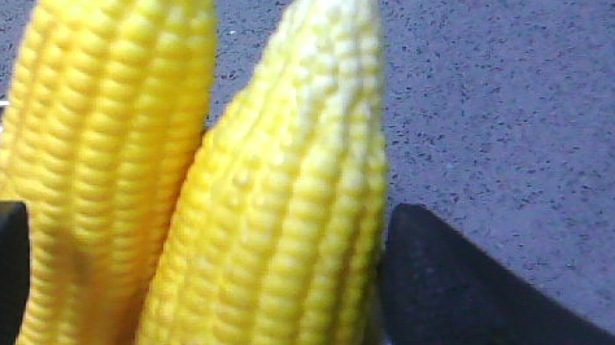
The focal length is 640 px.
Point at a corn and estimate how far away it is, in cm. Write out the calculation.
Pixel: (113, 78)
Endpoints: (9, 101), (196, 148)
Apparent span = √((196 - 9)² + (148 - 101)²) = 193 px
Actual span ≈ 3.7 cm
Distance from the camera = focal length · actual span / apparent span = 640 · 3.7 / 193 = 12.3 cm
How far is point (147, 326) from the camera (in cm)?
12.5
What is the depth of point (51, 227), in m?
0.124
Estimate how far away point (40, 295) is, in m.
0.127
